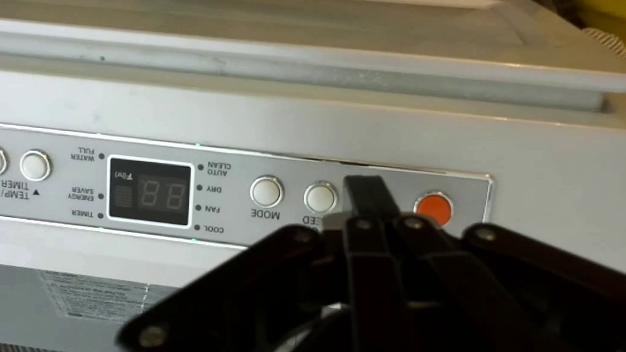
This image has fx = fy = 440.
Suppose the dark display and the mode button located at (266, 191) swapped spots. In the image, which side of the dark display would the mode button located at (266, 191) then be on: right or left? left
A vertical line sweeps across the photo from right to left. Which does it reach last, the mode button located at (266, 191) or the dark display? the dark display
